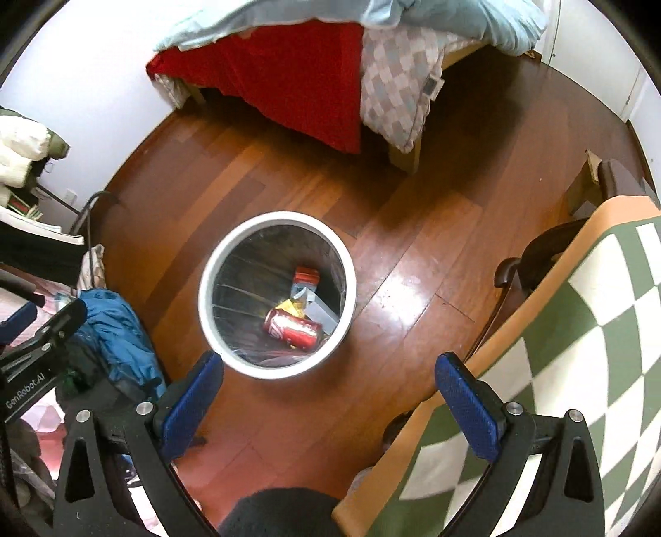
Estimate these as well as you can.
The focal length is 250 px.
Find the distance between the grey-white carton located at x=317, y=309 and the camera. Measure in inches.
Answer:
Close to 20.6 inches.
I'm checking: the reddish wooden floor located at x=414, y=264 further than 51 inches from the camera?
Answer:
nope
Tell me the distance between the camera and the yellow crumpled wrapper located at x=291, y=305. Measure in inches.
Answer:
Looks like 21.9 inches.
